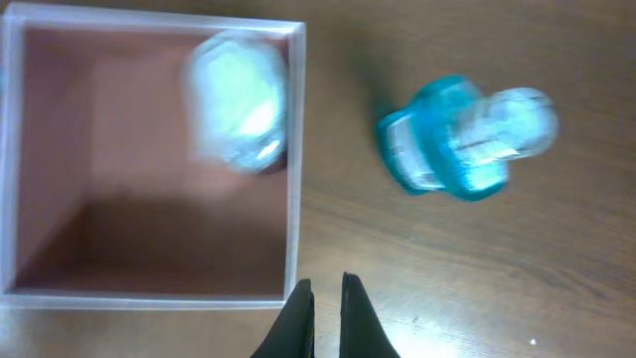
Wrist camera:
Q1. Can you tell how much farther the camera is from the spot at pixel column 519, row 312 than from the spot at pixel column 257, row 99? (Unit: centimetres)
A1. 17.2

Q2. Can you tell how much farther the camera is from the spot at pixel column 568, row 82 than from the spot at pixel column 258, row 159? (Unit: centimetres)
A2. 11.7

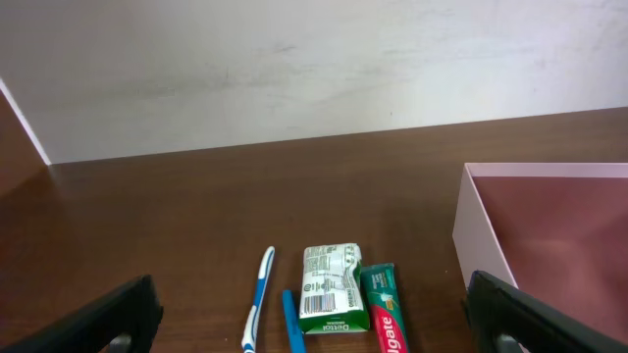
Q3. Can you tell how much farther the camera is from the spot at pixel column 173, row 124 than from the spot at pixel column 283, row 204? (Unit: centimetres)
A3. 16.4

Q4. Can you tell how much farther the camera is from the spot at pixel column 283, row 21 than from the spot at pixel column 62, row 236? (Unit: centimetres)
A4. 9.6

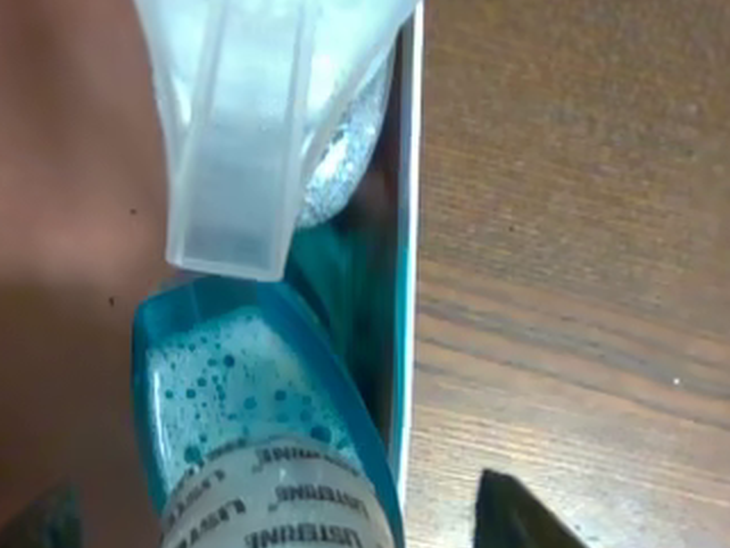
Q5. Can you tell how much farther the camera is from the spot at pixel column 446, row 133 than from the spot at pixel column 314, row 287? (Unit: centimetres)
A5. 8.8

